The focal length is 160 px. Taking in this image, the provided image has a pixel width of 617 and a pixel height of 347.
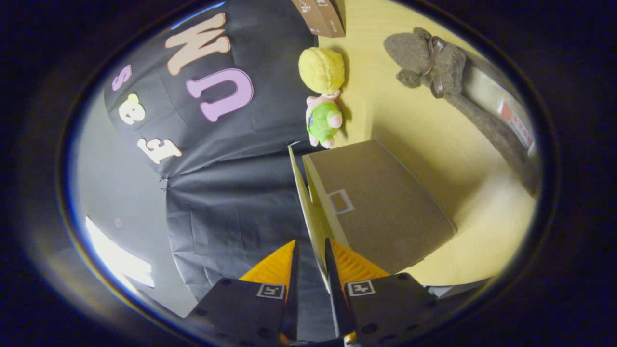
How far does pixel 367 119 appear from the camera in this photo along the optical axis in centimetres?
41.2

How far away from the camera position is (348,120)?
53.7cm

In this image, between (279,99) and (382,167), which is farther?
(279,99)

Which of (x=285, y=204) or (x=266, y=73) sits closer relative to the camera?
(x=266, y=73)

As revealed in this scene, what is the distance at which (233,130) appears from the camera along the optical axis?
80.6 centimetres

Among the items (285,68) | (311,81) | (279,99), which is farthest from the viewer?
(279,99)

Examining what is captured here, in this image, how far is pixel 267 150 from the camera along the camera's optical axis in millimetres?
980

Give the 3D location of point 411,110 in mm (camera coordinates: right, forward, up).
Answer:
(191, 233, 154)

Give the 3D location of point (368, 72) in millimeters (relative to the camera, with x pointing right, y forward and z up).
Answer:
(142, 291, 311)

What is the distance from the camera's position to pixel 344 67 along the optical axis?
38.3 cm

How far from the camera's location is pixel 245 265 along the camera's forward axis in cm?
79.9

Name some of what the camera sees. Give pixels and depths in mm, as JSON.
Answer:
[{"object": "storage box", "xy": [381, 207], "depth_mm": 209}]

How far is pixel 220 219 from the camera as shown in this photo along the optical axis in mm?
877

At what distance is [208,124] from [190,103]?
19.8 centimetres

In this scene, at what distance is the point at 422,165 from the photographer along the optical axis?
258 mm

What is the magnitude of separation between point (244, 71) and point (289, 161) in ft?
2.121

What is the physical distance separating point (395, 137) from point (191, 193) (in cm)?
126.7

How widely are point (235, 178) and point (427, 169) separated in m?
0.985
